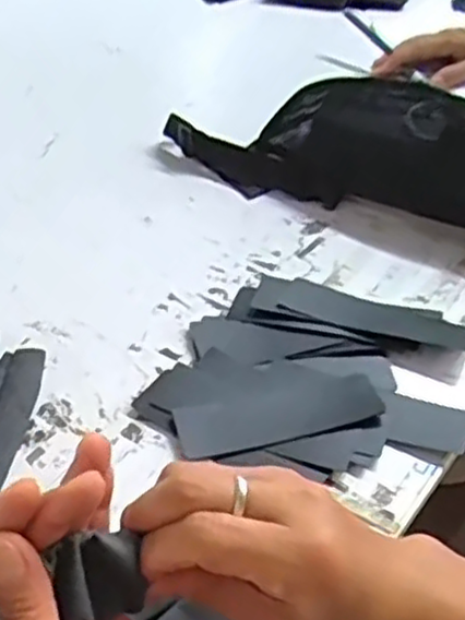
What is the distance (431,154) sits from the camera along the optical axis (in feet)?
2.53

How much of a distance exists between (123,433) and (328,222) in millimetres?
303

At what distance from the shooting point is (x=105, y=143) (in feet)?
2.81

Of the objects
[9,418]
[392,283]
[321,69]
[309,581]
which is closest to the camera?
[309,581]

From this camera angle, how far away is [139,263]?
708 mm

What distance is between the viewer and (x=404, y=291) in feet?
2.28

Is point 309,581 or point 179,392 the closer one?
point 309,581

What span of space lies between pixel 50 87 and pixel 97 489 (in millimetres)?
716

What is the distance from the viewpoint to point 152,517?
29.1 cm

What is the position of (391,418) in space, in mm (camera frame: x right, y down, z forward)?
(113, 79, 573)

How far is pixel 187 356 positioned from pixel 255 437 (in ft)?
0.33

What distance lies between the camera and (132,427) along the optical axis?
1.866ft

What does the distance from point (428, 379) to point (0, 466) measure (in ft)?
1.07

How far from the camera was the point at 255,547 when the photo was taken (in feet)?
0.91

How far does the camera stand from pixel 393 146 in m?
0.79

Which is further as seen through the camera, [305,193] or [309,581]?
[305,193]

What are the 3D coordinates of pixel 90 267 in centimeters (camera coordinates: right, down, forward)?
(-12.7, -3.6, 69.4)

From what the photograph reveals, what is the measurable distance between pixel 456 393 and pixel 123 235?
0.33 metres

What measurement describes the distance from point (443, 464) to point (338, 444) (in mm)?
71

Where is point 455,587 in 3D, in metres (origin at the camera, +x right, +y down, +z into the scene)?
(0.097, 0.122, 0.343)

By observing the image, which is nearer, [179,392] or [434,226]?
[179,392]

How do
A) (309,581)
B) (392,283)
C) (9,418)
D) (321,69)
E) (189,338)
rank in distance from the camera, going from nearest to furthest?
(309,581) < (9,418) < (189,338) < (392,283) < (321,69)

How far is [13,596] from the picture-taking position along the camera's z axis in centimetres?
26.4
